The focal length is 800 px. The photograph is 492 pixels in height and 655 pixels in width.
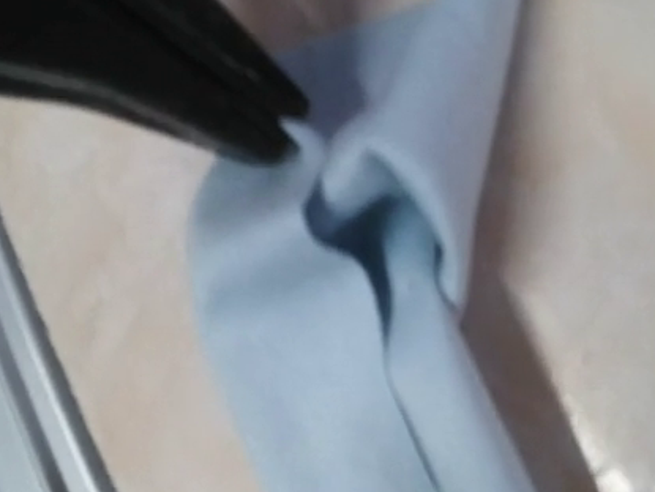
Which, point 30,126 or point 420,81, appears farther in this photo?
point 30,126

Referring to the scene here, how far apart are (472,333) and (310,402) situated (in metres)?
0.03

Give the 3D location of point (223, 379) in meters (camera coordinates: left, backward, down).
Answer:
(0.018, -0.137, 0.023)

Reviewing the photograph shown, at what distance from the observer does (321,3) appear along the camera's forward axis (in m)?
0.15

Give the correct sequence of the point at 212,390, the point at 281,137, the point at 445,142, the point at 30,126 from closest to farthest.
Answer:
the point at 445,142 < the point at 281,137 < the point at 212,390 < the point at 30,126

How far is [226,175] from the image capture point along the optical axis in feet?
0.47

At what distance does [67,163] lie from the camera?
196 millimetres

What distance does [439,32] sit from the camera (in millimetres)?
113

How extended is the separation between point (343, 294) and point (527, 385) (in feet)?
0.10

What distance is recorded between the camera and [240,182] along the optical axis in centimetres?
13.9

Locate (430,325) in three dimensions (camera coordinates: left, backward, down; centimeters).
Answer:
(-1.5, -11.4, 1.1)

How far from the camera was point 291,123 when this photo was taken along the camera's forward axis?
127mm

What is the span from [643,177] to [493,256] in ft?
0.08

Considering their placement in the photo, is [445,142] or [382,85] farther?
[382,85]

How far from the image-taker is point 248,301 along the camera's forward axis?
0.13 meters

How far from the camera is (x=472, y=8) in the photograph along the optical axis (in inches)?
4.45

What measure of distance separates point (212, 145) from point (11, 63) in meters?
0.04

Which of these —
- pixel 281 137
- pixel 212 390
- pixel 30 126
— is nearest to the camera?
pixel 281 137

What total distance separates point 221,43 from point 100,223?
0.08 metres

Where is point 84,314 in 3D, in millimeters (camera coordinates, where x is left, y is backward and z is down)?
(57, -186, 16)

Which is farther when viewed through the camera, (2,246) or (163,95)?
(2,246)

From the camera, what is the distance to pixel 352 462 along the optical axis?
0.12 meters

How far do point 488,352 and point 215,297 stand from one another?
0.151 ft
